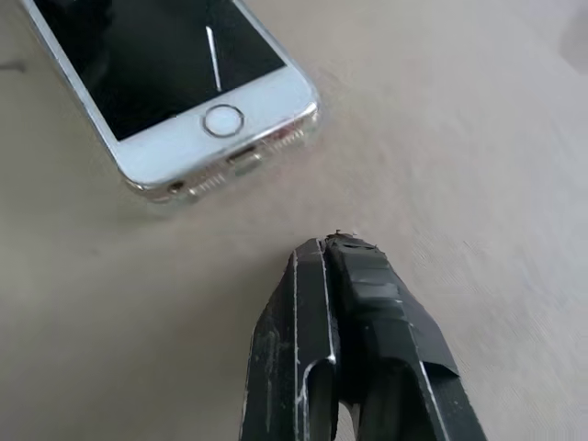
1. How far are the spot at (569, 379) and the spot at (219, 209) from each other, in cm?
The distance is about 10.6 cm.
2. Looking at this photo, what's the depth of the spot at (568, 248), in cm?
Its depth is about 11.1 cm.
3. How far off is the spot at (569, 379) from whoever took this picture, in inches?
It's roughly 3.8 in from the lens.
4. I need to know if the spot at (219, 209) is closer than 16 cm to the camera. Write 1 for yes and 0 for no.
1
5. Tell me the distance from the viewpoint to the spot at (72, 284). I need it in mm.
Somewhere near 92 mm.
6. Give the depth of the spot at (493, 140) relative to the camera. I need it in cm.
It's roughly 12.3 cm from the lens.
